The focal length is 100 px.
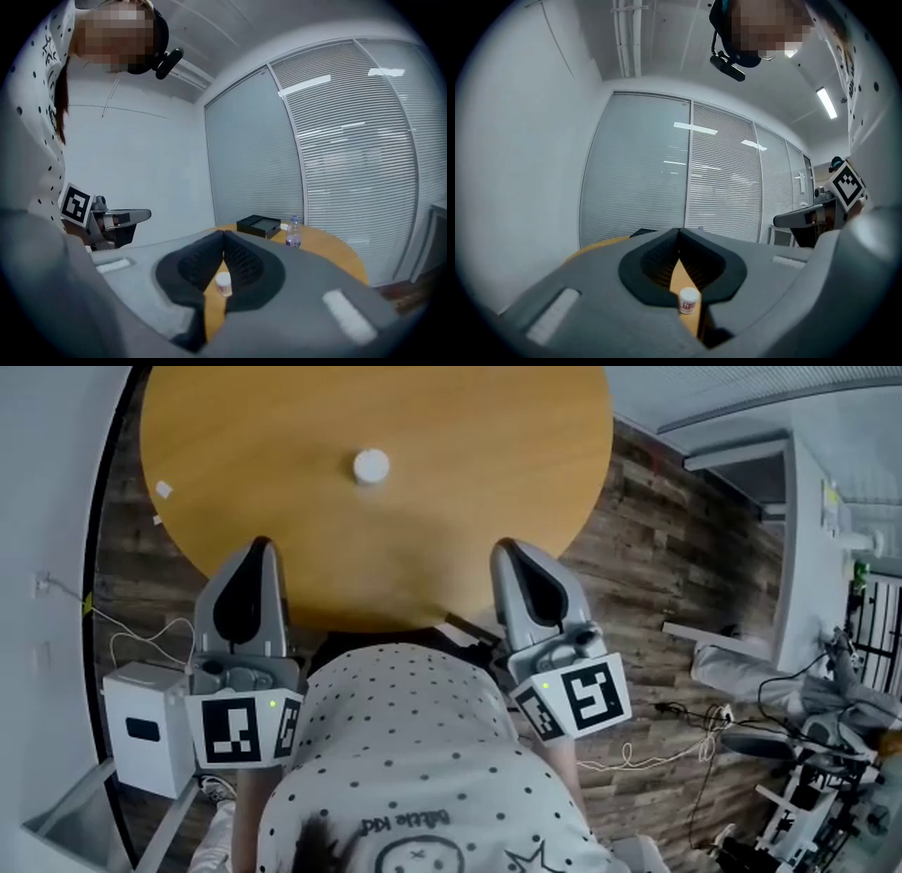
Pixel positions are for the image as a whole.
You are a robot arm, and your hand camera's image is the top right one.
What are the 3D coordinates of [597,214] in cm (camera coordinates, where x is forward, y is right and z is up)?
(86.5, -81.2, -37.6)

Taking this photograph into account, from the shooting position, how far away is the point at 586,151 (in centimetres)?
91.3

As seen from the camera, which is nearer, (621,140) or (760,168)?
(621,140)

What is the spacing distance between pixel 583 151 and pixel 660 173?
892 mm

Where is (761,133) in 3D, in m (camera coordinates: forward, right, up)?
(1.568, 1.556, 0.826)

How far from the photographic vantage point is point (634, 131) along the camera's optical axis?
3.583ft

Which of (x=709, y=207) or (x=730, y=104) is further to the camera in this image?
(x=730, y=104)

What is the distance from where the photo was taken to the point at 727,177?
121.6 centimetres

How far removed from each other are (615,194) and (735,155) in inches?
59.60

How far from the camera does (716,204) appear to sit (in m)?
1.127

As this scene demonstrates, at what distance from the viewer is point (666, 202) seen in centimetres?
103.1

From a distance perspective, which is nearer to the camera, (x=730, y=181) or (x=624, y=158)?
(x=624, y=158)

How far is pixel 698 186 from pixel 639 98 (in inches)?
55.13

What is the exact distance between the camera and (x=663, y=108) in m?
1.225

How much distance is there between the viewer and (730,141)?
4.389 ft

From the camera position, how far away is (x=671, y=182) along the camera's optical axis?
1076 mm

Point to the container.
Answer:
(688, 301)

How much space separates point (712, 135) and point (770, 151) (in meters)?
1.280
